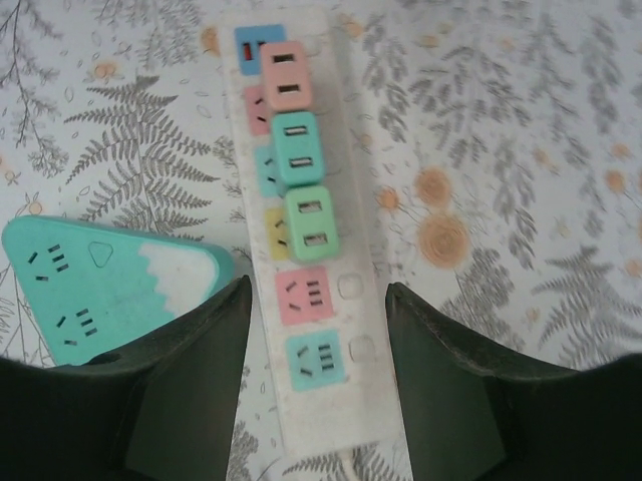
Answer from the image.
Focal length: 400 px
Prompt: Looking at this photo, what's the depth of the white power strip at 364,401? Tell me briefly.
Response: 0.254 meters or so.

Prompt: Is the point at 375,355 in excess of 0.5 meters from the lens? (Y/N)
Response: N

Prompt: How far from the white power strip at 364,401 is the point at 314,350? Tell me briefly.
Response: Somewhere around 0.047 meters.

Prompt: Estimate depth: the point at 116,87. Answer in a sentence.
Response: It's about 0.280 meters away.

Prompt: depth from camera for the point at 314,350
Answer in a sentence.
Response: I'd say 0.253 meters.

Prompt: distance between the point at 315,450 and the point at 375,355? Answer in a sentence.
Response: I'd say 0.070 meters.

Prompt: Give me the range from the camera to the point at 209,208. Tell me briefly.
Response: Close to 0.282 meters.

